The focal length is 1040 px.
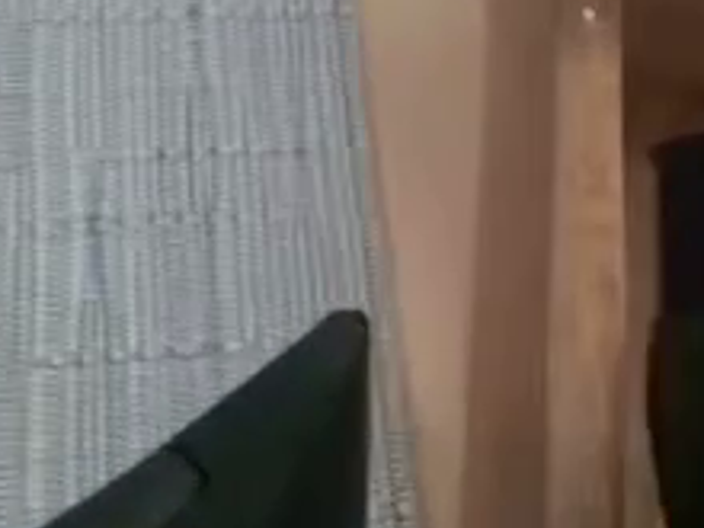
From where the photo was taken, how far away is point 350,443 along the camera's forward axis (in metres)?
0.096

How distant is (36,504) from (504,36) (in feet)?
0.306

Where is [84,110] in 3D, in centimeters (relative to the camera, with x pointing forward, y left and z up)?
(15.8, 4.0, 2.3)

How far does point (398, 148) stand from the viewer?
0.524 ft

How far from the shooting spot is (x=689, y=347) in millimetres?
97

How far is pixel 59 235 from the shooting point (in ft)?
0.495

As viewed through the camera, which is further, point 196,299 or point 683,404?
point 196,299

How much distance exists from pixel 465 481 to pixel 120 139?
7.1 cm

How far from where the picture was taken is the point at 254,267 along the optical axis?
15.2 cm

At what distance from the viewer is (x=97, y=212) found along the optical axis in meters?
0.153

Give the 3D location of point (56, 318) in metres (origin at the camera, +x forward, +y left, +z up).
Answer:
(0.147, 0.040, -0.007)

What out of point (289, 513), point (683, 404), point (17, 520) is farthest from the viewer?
point (17, 520)

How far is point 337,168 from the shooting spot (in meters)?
0.158

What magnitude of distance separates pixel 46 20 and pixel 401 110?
5.7 cm

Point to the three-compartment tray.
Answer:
(548, 116)

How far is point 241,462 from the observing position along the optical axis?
74 millimetres

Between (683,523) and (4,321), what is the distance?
9.4cm

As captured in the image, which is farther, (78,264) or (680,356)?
(78,264)
